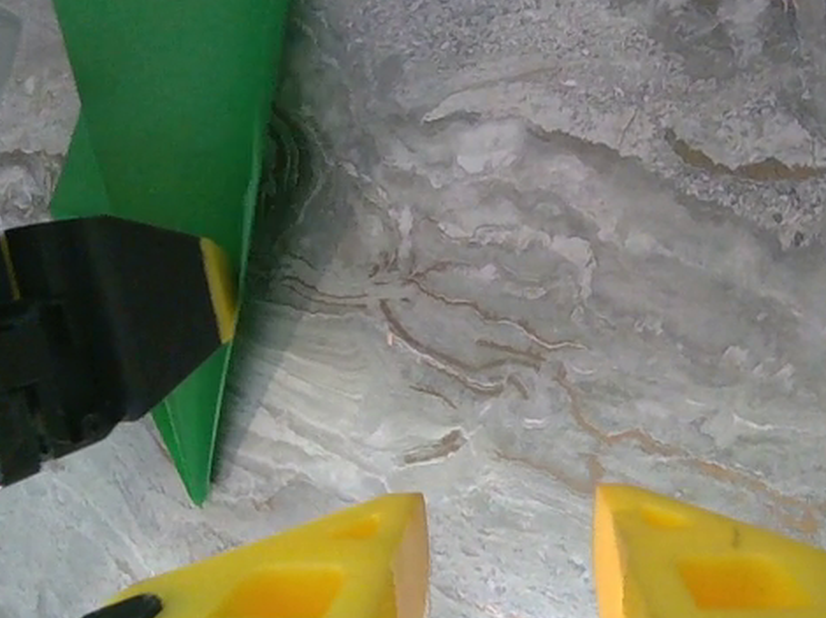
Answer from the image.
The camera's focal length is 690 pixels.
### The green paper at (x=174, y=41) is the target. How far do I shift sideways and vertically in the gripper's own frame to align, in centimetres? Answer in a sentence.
Shift 12.7 cm left and 3.7 cm up.

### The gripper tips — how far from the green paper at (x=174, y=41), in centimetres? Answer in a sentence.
The green paper is 24.5 cm away.

